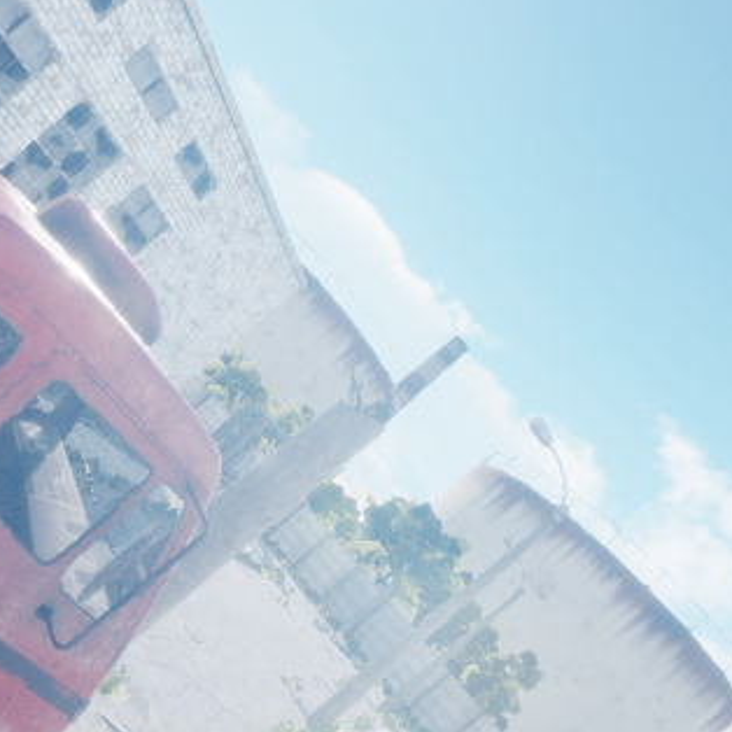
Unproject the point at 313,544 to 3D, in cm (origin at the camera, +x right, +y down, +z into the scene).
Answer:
(-397, 1256, 5166)

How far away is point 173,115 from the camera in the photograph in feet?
85.2

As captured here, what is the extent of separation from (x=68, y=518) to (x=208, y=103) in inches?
976

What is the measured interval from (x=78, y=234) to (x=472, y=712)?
1915 inches

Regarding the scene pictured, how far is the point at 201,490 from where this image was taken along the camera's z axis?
3.66m

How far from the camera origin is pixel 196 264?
3237 cm

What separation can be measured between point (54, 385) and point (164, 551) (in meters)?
20.2

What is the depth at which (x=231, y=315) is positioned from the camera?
37.1m

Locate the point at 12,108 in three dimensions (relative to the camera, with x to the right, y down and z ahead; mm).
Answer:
(-10579, -7676, 21183)

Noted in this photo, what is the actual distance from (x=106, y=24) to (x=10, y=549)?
22424 mm

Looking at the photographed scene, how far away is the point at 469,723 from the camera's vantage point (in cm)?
4629

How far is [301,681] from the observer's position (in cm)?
2333

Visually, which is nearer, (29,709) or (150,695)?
(29,709)

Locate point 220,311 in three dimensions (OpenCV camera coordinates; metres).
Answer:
(-7.34, -2.63, 36.07)

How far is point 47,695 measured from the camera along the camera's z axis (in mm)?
3562

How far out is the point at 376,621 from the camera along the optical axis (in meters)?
49.1

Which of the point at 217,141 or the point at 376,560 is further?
the point at 376,560

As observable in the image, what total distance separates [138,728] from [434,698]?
1620 inches

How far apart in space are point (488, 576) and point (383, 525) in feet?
107

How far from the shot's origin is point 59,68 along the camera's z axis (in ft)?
70.7

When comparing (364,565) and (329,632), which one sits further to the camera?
(364,565)

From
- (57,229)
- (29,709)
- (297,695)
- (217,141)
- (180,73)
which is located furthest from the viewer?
(217,141)

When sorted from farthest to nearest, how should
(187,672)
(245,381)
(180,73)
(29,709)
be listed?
1. (245,381)
2. (180,73)
3. (187,672)
4. (29,709)
